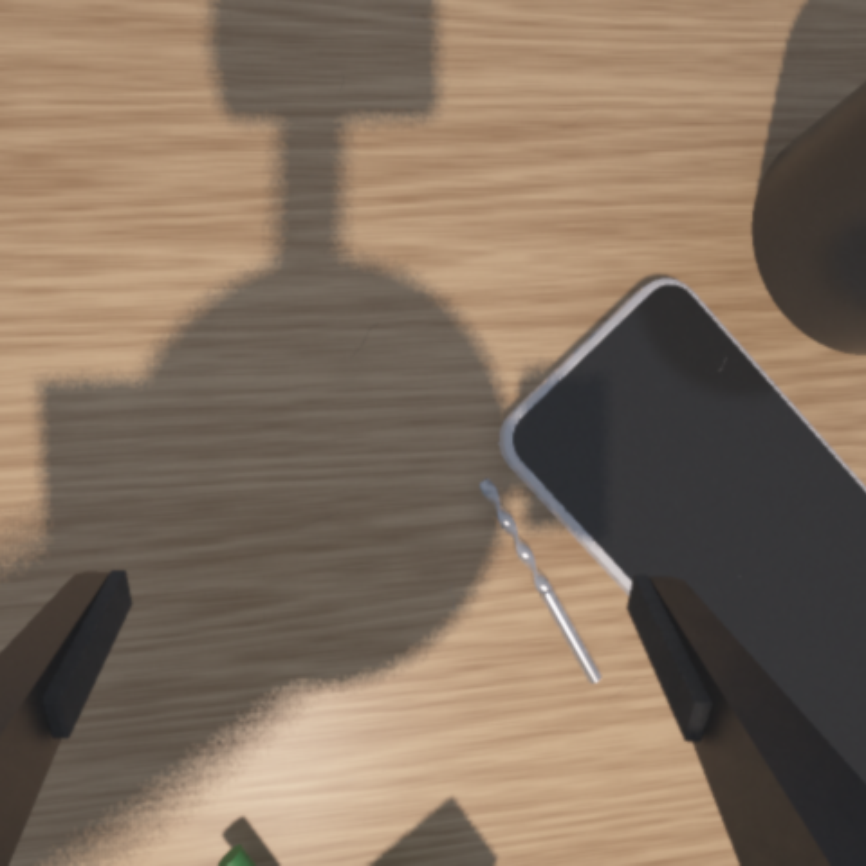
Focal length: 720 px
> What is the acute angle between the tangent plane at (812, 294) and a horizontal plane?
roughly 85°
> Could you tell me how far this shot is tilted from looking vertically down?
roughly 11°
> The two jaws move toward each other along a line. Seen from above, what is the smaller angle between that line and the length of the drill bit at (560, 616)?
roughly 60°
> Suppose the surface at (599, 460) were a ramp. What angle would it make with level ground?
roughly 0°
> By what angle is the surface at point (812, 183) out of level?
roughly 86°
